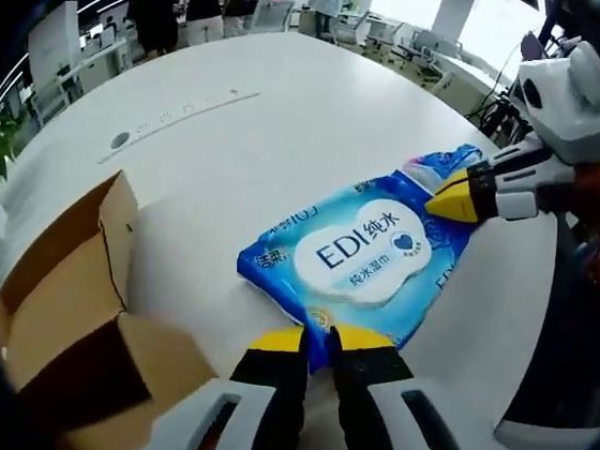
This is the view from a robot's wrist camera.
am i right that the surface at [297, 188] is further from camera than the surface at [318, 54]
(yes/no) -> no
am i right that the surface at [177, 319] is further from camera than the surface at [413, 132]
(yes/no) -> no
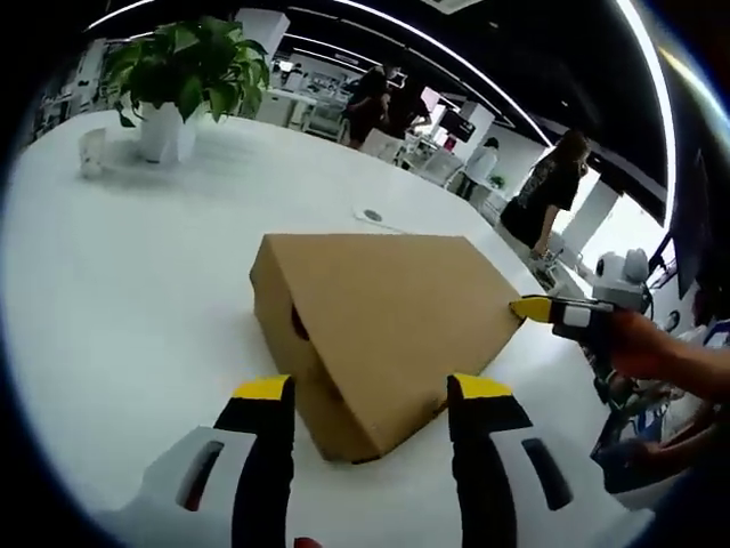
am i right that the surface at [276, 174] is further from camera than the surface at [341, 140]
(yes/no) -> no
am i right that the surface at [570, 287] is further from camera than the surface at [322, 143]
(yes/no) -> yes
